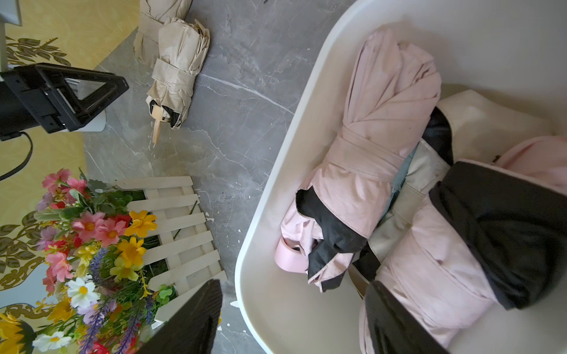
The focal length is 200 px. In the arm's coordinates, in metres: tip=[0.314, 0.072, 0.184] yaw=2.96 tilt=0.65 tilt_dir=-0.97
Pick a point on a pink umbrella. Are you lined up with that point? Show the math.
Pink umbrella: pixel (331, 218)
Spot straight below the gripper: (330, 249)
Error right in the picture ~ 0.003 m
Error up in the picture ~ 0.023 m
Picture right, in the arm's axes = (cos(yaw), sin(yaw)) = (cos(2.96), sin(2.96)) = (-0.984, 0.181)
Picture up, in the arm's axes = (-sin(yaw), cos(yaw)) = (-0.181, -0.984)
Move = error right * picture right + error up * picture up = 0.003 * (-0.984, 0.181) + 0.023 * (-0.181, -0.984) = (-0.007, -0.022) m
Goal = tip + move = (0.314, 0.072) + (-0.007, -0.022) = (0.307, 0.050) m
Length of the move = sqrt((-0.007)**2 + (-0.022)**2) = 0.023 m
Lined up (within 0.02 m)? 0.023 >= 0.02, so no
